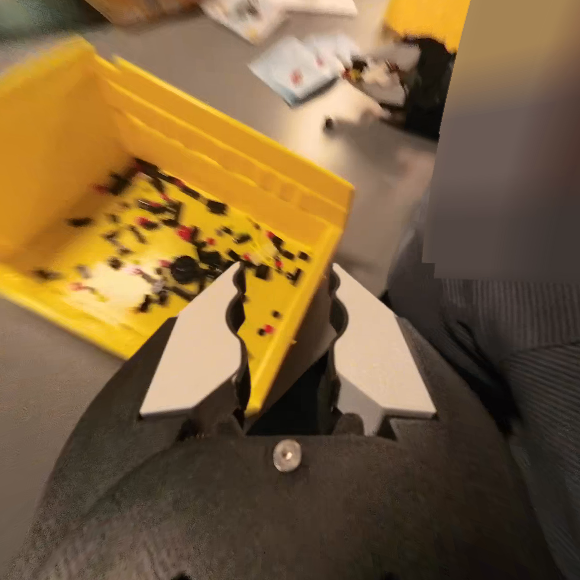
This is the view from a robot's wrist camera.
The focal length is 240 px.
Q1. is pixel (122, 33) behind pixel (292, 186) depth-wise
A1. yes

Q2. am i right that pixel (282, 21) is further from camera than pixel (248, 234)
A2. yes

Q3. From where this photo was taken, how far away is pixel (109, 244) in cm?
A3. 26

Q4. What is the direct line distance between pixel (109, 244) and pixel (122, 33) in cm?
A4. 38

